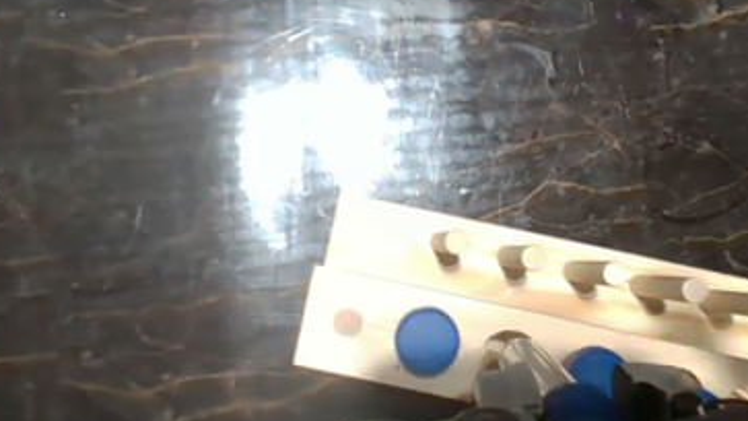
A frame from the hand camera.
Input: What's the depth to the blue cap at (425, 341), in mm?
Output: It's about 294 millimetres away.
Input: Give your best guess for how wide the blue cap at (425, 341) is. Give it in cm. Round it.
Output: My estimate is 2 centimetres.
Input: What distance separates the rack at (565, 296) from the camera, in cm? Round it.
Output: Depth: 40 centimetres.
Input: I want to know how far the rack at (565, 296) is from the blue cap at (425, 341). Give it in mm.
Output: approx 119 millimetres
